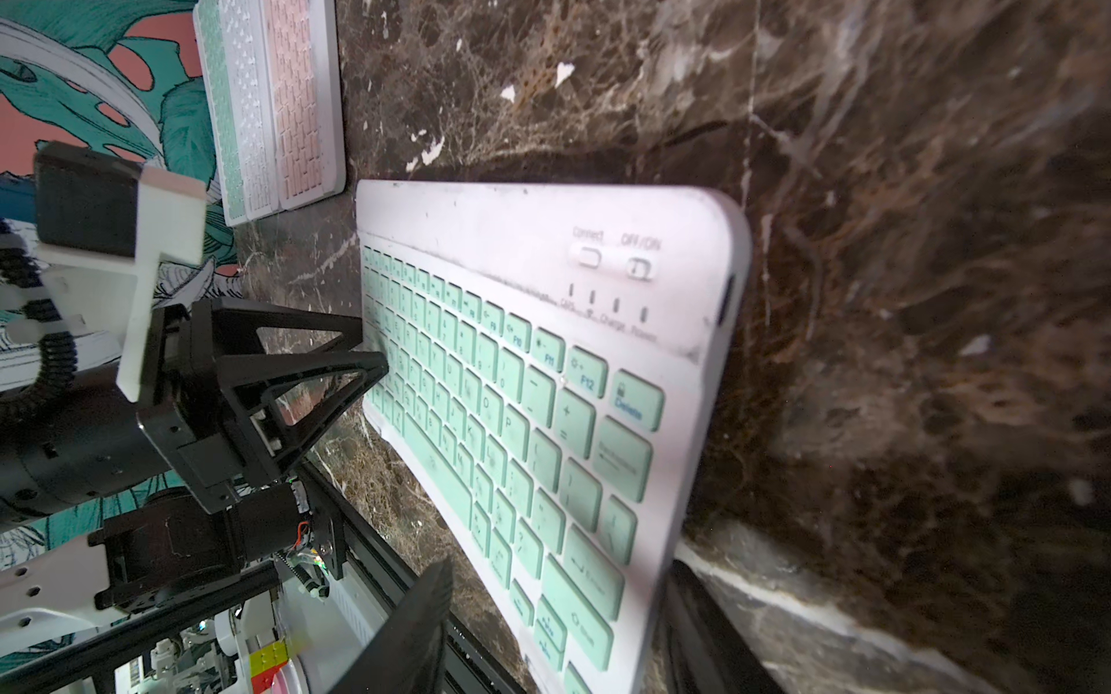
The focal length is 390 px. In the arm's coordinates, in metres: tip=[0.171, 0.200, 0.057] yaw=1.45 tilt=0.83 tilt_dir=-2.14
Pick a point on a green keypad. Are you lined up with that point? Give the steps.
Green keypad: at (541, 421)
Where the gripper would land if lowered vertically: (592, 549)
Offset right in the picture ≈ -0.025 m
Offset up in the picture ≈ 0.028 m
Picture right, in the arm's axes = (cos(yaw), sin(yaw)) = (cos(1.45), sin(1.45)) = (0.121, 0.993)
Picture up, in the arm's axes = (-sin(yaw), cos(yaw)) = (-0.993, 0.121)
Move = offset right · picture right + offset up · picture up = -0.025 · (0.121, 0.993) + 0.028 · (-0.993, 0.121) = (-0.031, -0.021) m
Target = tip + move = (0.171, 0.200) + (-0.031, -0.021) = (0.140, 0.179) m
Distance to move = √((-0.031)² + (-0.021)²) = 0.037 m
Lined up (within 0.02 m)? 0.037 ≥ 0.02, so no
